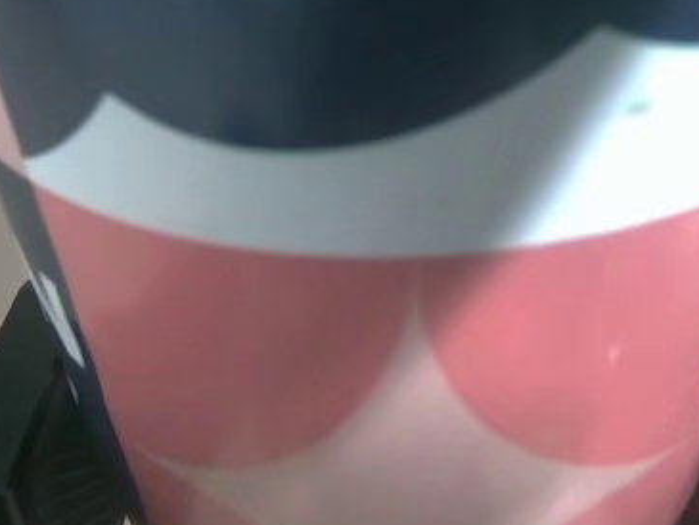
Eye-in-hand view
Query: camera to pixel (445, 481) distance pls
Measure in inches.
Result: 2.2 inches
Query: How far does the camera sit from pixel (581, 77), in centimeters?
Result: 4.3 centimeters
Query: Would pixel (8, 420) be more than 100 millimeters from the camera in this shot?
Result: No
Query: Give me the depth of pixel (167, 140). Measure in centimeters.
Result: 4.6 centimeters
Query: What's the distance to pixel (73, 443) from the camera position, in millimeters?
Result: 63 millimeters
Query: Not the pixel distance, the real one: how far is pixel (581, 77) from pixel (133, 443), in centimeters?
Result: 4.3 centimeters
